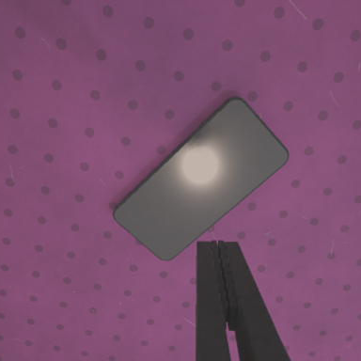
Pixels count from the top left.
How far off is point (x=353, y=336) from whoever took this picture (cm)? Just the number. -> 29.1
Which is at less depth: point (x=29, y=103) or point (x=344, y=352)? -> point (x=29, y=103)
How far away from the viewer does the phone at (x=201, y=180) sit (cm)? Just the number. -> 23.0
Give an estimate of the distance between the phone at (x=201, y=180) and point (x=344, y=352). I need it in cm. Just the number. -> 24.5
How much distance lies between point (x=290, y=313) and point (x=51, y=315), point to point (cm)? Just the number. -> 23.4
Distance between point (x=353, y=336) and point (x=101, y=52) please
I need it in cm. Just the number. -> 35.1
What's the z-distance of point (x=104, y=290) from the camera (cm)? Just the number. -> 27.5
